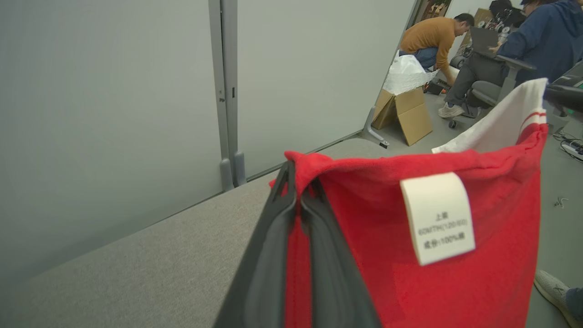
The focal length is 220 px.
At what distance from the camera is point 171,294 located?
327 millimetres

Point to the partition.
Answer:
[113,91]

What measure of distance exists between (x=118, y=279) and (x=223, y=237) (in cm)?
16.6

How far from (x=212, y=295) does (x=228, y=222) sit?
0.125 metres

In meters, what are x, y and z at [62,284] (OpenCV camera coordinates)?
(-0.349, 0.190, 0.323)

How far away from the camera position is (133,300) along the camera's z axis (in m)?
0.318

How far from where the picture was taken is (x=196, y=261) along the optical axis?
1.203 ft

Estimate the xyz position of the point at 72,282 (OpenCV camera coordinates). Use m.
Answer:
(-0.335, 0.189, 0.326)

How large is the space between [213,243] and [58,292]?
0.232 meters

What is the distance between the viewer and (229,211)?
44.5cm

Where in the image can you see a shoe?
[554, 284]

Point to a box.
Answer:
(407,113)

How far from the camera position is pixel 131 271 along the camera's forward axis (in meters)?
0.348

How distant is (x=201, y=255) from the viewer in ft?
1.228

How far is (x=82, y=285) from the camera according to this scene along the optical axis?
325mm

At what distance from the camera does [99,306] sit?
12.10 inches
